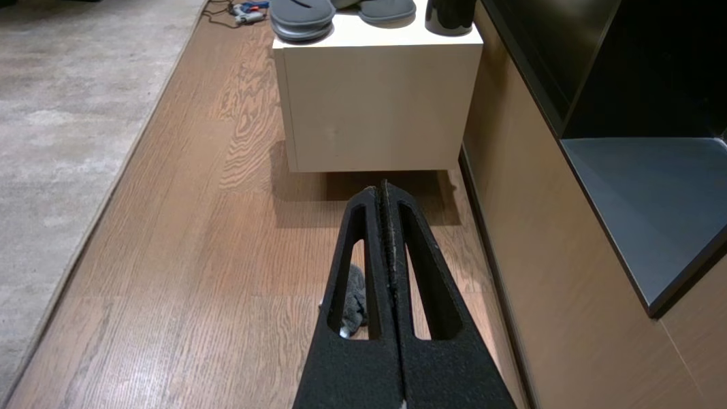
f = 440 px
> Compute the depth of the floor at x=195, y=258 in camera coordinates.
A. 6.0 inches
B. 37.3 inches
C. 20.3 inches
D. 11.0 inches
B
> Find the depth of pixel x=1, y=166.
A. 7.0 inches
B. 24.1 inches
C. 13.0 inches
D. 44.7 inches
D
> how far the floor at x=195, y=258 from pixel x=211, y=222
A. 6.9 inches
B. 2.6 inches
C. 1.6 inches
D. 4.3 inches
D
